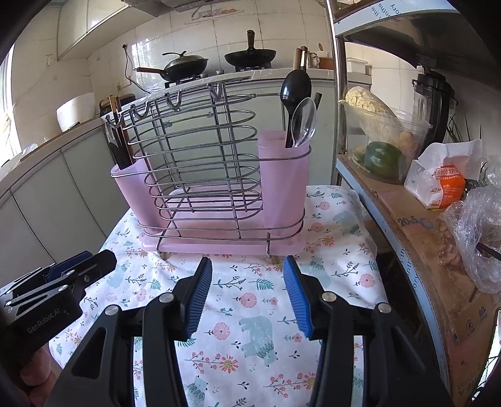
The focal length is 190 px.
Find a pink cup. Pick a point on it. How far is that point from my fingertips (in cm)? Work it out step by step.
Where the fingertips would meet: at (251, 266), depth ≈ 12.9 cm
Pink cup: at (284, 178), depth ≈ 19.3 cm
Forward = object depth − fingertip depth = 19.3 − 12.9 = 6.4 cm
Right of the fingertips ≈ 3.4 cm
Down from the fingertips ≈ -7.2 cm
Distance = √(forward² + right² + down²) = √(6.4² + 3.4² + (-7.2)²) = 10.2 cm
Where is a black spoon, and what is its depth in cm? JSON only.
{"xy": [296, 86], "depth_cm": 17.0}
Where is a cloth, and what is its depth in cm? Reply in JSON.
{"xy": [247, 355], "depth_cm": 17.0}
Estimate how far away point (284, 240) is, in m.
0.251
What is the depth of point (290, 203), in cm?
21.6
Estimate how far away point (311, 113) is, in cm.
16.7
